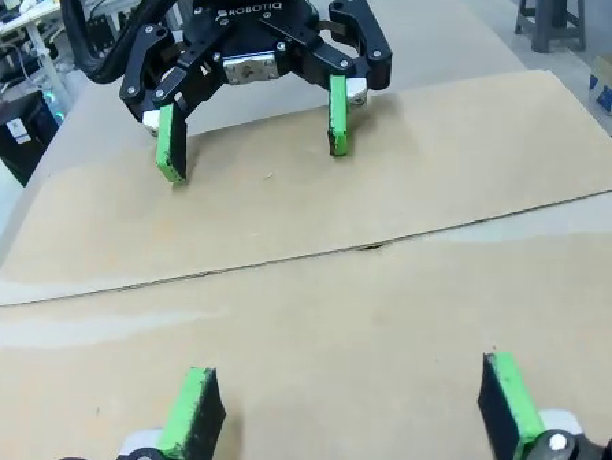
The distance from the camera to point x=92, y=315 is 21.1 cm.
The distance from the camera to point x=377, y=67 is 25.4 cm.
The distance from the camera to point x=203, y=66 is 27.3 cm.
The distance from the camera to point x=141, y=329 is 19.9 cm.
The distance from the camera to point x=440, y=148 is 24.2 cm.
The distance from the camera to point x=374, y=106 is 28.2 cm.
